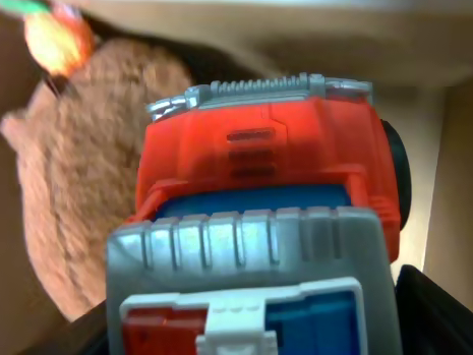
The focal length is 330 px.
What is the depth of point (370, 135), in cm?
7.4
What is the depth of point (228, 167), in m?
0.07
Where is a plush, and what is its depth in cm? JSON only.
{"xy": [72, 223], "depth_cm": 10.0}
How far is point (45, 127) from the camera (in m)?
0.10
